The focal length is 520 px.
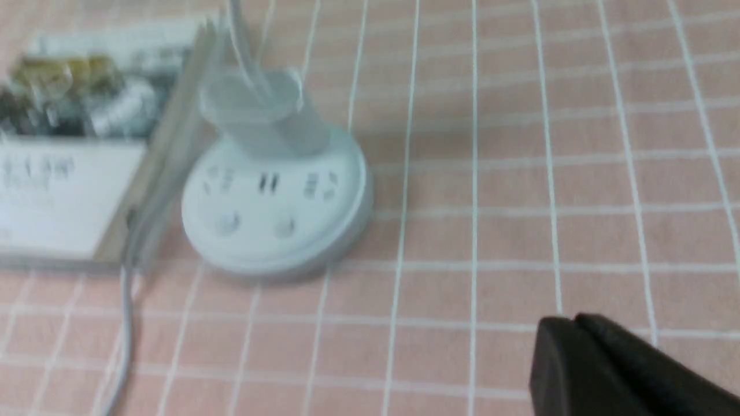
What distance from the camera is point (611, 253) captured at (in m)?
0.309

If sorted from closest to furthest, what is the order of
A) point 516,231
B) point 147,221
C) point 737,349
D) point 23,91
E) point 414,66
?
point 737,349 < point 516,231 < point 147,221 < point 414,66 < point 23,91

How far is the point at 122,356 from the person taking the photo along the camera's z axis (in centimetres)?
35.0

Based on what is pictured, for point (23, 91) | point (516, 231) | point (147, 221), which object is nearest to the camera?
point (516, 231)

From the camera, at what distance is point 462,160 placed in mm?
365

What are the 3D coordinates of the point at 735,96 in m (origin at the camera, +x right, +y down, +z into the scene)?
(0.236, -0.076, 0.339)

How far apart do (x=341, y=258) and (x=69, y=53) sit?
1.137 feet

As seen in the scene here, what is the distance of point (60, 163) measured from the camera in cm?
41.2

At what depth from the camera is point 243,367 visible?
329 millimetres

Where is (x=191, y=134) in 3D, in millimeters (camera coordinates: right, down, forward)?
(-148, -65, 433)

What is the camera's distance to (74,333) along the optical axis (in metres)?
0.369

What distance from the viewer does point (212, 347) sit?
0.341 metres

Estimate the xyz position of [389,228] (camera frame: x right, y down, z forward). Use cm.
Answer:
(1.3, 1.0, 35.1)

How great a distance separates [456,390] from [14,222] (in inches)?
13.29

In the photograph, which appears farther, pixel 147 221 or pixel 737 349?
pixel 147 221

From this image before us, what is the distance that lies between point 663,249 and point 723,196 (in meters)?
0.050

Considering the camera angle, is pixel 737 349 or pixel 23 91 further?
pixel 23 91

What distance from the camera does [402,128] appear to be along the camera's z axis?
0.393 metres

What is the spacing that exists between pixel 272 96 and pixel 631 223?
0.233 m

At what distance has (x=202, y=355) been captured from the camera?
340mm

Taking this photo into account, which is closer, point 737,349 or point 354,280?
point 737,349

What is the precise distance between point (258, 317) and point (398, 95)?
0.654 ft

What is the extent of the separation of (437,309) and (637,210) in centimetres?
13.5
